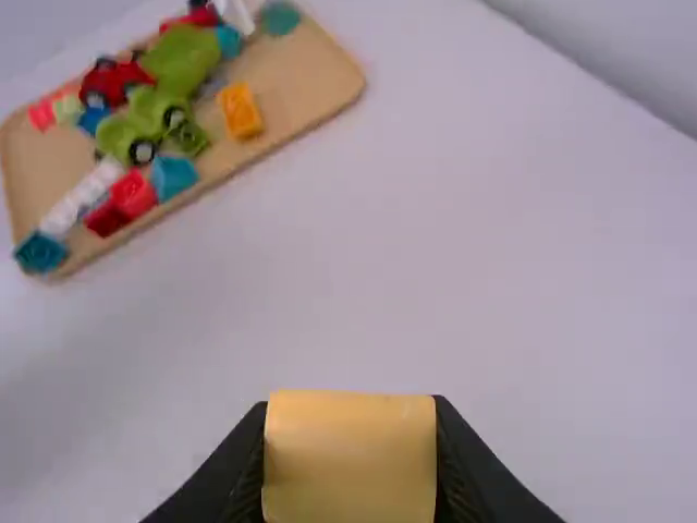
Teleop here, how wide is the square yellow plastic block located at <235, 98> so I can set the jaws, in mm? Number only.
31
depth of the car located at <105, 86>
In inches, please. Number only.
18.6
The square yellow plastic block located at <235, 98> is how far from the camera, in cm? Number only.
42.2
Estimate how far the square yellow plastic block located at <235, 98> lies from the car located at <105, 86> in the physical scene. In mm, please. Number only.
171
